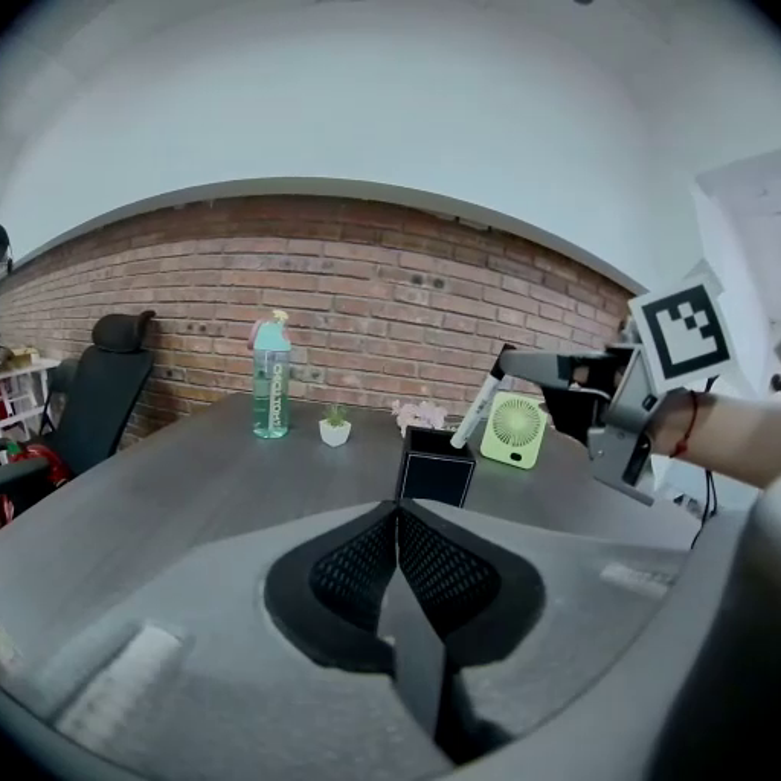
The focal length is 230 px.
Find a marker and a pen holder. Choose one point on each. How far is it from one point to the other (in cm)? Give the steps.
Marker: at (498, 376), depth ~ 23.3 cm
Pen holder: at (437, 470), depth ~ 27.5 cm
Offset across the image ~ 13.0 cm
Depth offset = 27.5 - 23.3 = 4.2 cm
Straight-line distance = sqrt(offset across the image**2 + depth offset**2) = sqrt(13.0**2 + 4.2**2) = 13.7 cm
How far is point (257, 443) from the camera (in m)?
0.434
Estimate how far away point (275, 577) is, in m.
0.048
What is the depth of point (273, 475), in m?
0.349
